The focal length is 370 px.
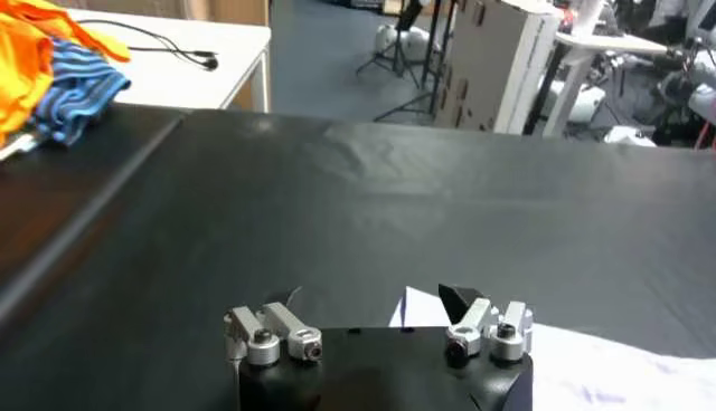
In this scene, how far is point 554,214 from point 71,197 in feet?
1.734

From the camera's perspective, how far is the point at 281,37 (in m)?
4.044

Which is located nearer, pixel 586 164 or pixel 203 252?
pixel 203 252

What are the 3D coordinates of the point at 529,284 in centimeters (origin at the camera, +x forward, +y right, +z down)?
(33.7, 15.7, 7.1)

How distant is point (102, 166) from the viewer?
42.5 cm

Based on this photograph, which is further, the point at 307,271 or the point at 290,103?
the point at 290,103

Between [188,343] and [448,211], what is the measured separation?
0.933ft

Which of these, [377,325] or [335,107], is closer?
[377,325]

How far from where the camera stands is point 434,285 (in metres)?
0.327

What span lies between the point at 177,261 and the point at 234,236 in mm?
55

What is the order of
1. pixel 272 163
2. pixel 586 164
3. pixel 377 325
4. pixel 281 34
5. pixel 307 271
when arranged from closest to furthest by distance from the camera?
1. pixel 377 325
2. pixel 307 271
3. pixel 272 163
4. pixel 586 164
5. pixel 281 34

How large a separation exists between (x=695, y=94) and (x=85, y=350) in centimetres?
235.9

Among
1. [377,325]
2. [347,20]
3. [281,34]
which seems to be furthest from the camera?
[347,20]

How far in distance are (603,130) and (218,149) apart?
295.7 cm

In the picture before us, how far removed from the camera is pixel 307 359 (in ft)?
0.505

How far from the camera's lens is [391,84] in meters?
3.135

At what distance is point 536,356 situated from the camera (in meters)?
0.271

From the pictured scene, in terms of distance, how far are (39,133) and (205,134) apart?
188mm

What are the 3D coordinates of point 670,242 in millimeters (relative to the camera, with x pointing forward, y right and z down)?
(404, 346, 40)

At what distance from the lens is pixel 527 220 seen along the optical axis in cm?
41.3

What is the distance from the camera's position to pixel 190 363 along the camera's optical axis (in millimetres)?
252

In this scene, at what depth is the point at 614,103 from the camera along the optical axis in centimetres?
313.0

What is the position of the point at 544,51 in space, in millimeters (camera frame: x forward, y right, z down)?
(1174, 597, -498)
